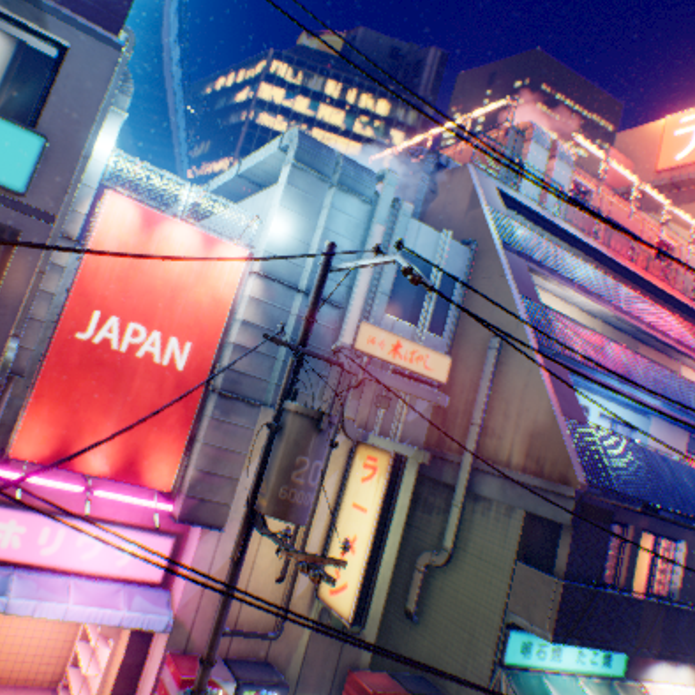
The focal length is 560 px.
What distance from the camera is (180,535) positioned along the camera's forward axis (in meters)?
11.6

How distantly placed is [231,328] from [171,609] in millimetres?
5565

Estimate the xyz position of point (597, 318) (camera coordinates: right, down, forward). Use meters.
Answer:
(8.96, -1.19, 21.86)

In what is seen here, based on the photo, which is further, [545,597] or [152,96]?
[152,96]

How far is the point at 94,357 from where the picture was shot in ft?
32.1

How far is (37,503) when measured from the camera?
10069 millimetres

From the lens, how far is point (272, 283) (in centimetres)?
1144

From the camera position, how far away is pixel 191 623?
11.3 m

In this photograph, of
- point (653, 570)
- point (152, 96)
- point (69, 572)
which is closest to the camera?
point (69, 572)

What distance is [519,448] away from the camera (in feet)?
47.1

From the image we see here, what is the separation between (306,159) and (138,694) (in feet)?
37.1

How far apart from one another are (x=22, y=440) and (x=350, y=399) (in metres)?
6.69

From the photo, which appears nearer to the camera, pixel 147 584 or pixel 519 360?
pixel 147 584

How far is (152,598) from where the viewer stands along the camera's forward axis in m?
11.1

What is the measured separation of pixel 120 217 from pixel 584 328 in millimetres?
13908

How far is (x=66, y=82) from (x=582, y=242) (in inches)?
788

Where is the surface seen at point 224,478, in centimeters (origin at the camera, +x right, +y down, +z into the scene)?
(-244, 252, 1104)

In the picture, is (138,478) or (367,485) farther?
(367,485)

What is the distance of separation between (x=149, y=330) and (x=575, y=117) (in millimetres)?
68315

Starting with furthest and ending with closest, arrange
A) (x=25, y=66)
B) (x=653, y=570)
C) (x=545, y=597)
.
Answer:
(x=653, y=570) → (x=545, y=597) → (x=25, y=66)

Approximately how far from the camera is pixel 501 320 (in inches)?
629

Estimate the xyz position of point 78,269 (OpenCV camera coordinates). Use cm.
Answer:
(-486, -143, 957)

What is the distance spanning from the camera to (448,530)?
14988 millimetres
